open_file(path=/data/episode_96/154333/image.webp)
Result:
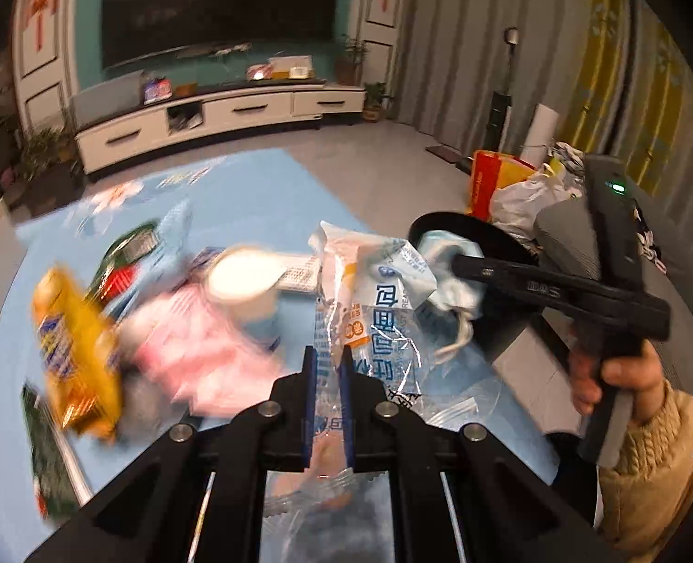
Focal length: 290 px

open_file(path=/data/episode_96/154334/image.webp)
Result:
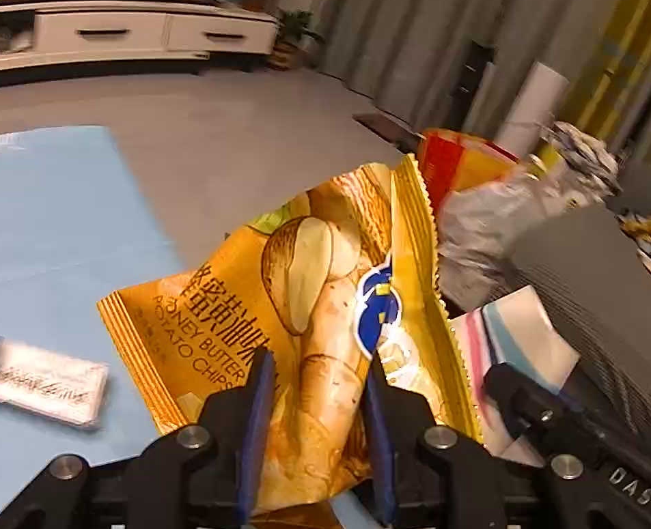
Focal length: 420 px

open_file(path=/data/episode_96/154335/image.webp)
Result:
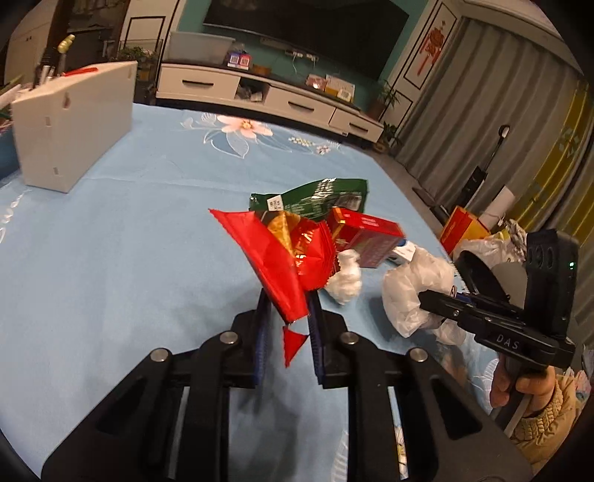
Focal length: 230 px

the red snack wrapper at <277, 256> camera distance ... 3 inches
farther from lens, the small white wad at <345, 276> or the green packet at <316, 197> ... the green packet
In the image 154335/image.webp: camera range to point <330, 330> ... 3 inches
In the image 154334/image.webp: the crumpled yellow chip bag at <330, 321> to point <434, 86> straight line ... 88 inches
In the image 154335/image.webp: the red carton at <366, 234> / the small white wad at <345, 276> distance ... 2 inches
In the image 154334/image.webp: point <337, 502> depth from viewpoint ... 9 inches
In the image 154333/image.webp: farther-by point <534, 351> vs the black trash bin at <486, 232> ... 14 inches
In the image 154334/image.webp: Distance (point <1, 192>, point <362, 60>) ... 95 inches
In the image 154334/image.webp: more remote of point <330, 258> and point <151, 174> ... point <151, 174>
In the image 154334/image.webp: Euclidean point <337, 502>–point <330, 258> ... 8 inches
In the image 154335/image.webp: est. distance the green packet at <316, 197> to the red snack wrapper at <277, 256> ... 6 inches
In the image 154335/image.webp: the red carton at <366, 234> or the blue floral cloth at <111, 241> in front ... the blue floral cloth
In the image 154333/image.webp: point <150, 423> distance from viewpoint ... 6 inches
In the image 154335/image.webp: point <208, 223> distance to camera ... 8 inches
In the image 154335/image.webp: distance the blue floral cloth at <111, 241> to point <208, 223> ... 4 inches
